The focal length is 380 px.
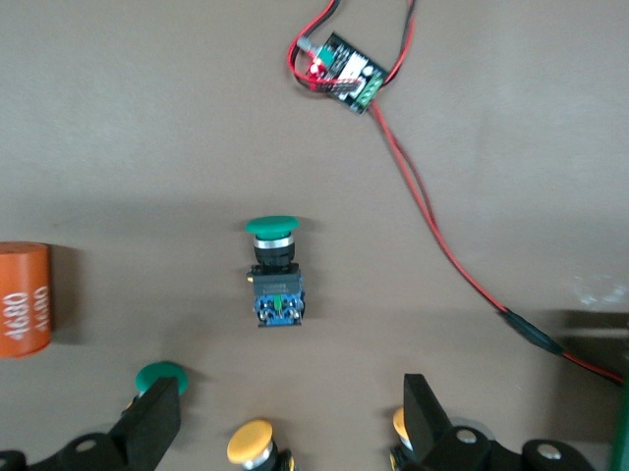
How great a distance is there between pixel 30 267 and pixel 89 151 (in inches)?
3.72

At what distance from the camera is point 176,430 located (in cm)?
14.5

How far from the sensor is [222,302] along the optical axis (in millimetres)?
305

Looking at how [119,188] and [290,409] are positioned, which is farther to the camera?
[290,409]

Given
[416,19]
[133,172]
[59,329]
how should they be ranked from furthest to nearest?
[59,329]
[133,172]
[416,19]

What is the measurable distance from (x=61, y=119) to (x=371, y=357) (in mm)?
302

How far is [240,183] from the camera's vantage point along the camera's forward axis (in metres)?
0.288

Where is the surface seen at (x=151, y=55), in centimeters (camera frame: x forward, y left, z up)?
(27.2, 11.9, 13.3)

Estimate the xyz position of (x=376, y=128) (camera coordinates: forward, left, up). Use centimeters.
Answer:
(28.0, -4.4, 8.2)

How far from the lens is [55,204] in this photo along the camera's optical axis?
29.2 centimetres

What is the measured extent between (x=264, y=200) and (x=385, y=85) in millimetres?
122

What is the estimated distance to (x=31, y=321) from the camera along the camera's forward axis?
27.9cm

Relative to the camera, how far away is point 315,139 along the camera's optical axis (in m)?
0.282

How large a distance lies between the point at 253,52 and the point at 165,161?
10.2 centimetres

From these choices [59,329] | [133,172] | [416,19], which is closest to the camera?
[416,19]

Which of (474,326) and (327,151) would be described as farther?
(474,326)

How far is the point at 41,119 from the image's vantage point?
0.281 m

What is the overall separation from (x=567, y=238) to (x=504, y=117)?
107mm

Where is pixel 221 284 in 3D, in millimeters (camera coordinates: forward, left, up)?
(302, 76, -35)

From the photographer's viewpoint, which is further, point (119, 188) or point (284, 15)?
point (119, 188)

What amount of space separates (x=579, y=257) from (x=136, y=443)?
319 millimetres

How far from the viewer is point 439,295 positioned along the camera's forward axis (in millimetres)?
301

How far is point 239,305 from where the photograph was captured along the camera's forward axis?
30.5cm
